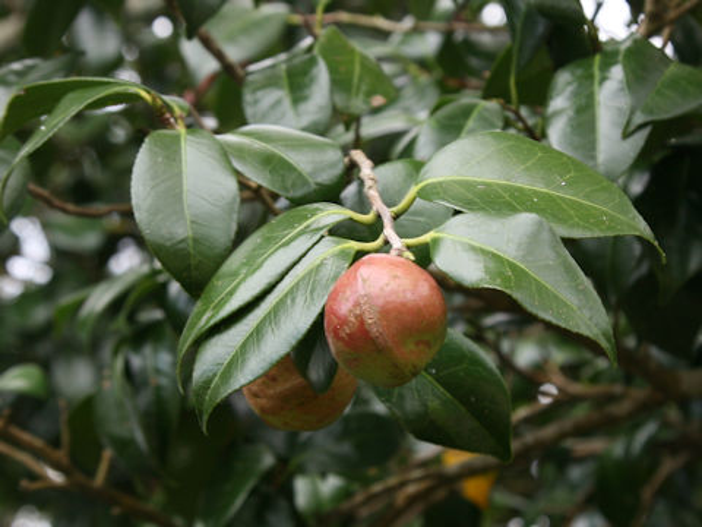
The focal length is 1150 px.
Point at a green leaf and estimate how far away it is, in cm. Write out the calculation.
Location: (530, 185)
Endpoints: (430, 161), (650, 229)
Span in the image = sqrt((650 - 430)**2 + (229 - 161)**2) = 230 px
Actual span ~ 6.7 cm
Distance = focal length * actual span / span in the image = 1150 * 6.7 / 230 = 33.5 cm
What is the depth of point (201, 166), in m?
0.362
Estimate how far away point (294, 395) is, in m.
0.362
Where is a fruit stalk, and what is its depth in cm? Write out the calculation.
Location: (379, 202)
Endpoints: (354, 150), (404, 256)
Span in the image = sqrt((404 - 354)**2 + (256 - 150)**2) = 117 px
Actual span ~ 3.6 cm
Distance = focal length * actual span / span in the image = 1150 * 3.6 / 117 = 35.4 cm
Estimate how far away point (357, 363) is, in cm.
30.4
